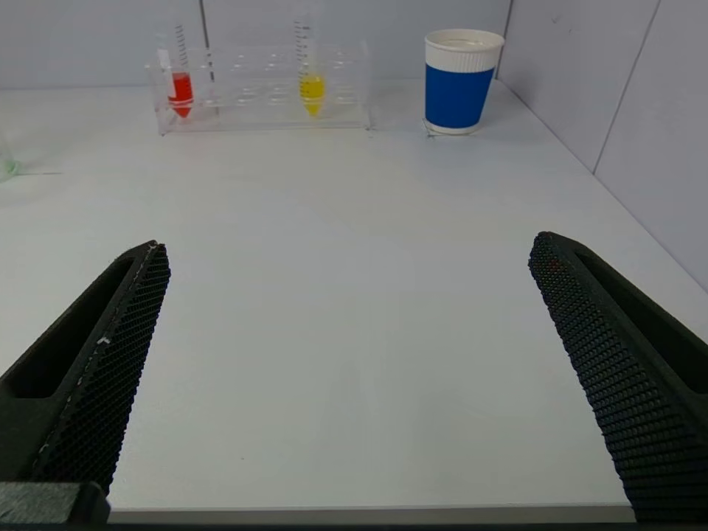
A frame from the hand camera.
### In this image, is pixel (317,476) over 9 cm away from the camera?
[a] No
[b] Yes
b

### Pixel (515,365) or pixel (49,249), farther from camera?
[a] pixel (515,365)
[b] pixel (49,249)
b

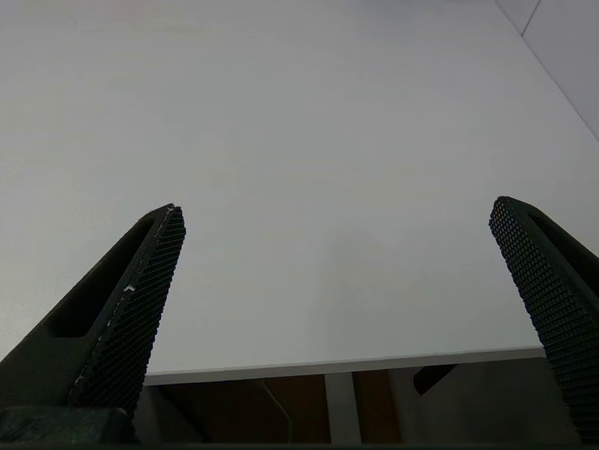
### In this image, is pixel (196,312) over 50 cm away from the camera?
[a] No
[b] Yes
a

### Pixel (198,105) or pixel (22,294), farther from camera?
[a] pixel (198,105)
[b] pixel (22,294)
a

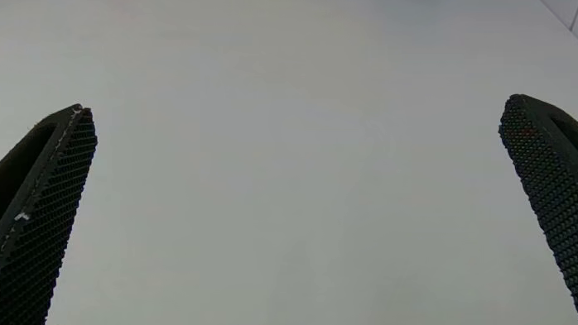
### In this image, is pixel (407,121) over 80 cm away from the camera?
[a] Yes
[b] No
b

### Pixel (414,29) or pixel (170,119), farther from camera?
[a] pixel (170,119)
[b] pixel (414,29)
b

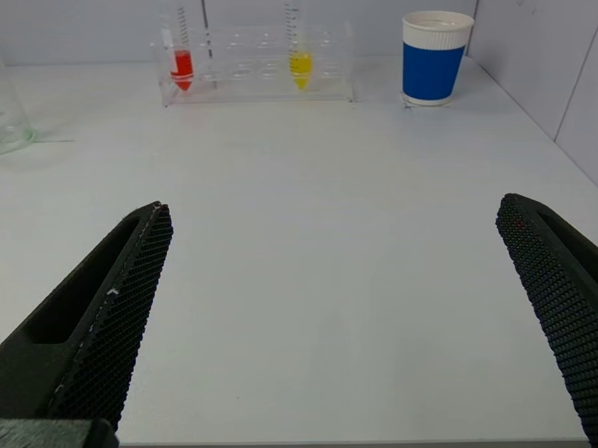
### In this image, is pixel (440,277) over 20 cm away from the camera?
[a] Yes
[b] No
a

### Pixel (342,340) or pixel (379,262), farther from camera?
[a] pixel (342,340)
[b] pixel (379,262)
b

